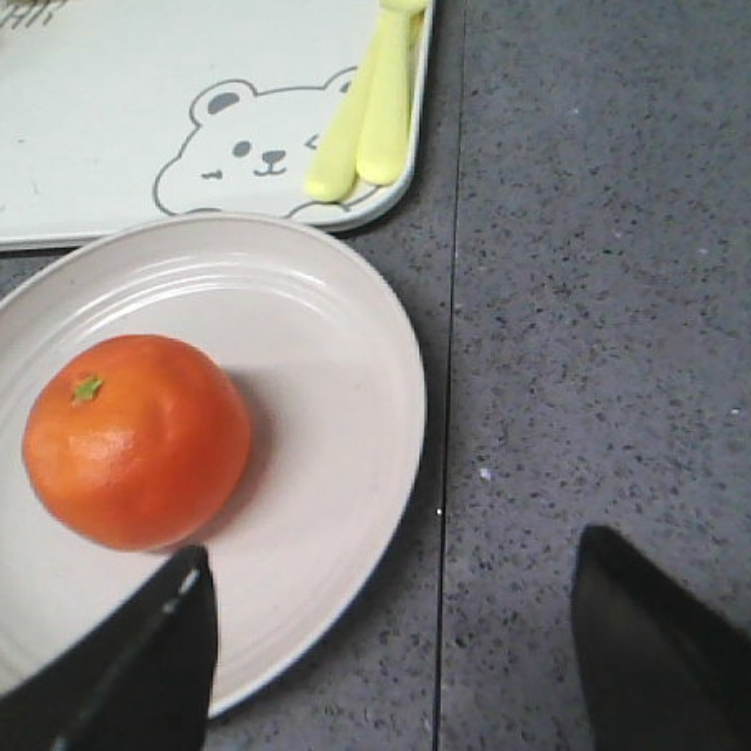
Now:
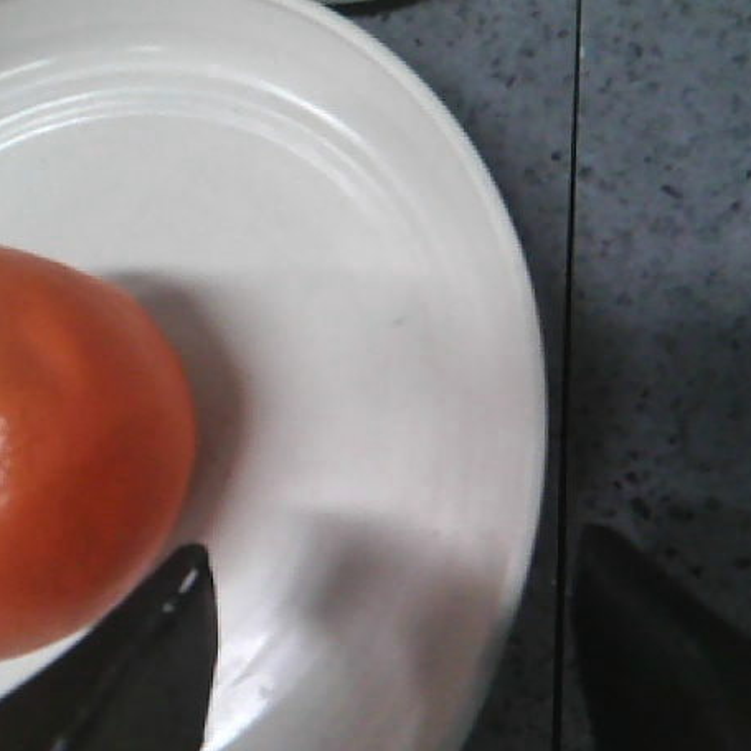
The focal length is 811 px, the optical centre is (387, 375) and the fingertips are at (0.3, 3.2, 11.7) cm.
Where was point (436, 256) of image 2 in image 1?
[377, 350]
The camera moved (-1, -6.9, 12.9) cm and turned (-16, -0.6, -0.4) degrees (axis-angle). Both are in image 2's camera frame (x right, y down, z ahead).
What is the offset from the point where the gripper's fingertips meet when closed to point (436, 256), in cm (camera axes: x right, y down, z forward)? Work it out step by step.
In image 1: (377, 350)
Lens distortion: small
Without the rotation = (377, 350) rotated by (16, 0.6, 0.4) degrees = (386, 115)
Disparity in y = 115 − 256 = -141 px
Pixels from centre = 115 − 375 = -260 px
Depth = (focal length × move down − pixels from centre × move ahead) / disparity = (811 × (-6.9) − (-260) × 12.9) / (-141) = (-5595.9 − (-3354)) / (-141) = -2241.9 / (-141) = 15.9 cm
Right of the camera = (x − centre x) × depth / focal length = (436 − 387) × 15.9 / 811 = 1.0 cm
Down from the camera = (y − centre y) × depth / focal length = (256 − 375) × 15.9 / 811 = -2.3 cm
From the fingertips = (right, down, depth) − fingertips = (1.0, -2.3, 15.9) − (0.3, 3.2, 11.7) = (0.7, -5.5, 4.2) cm
Between the fingers? no
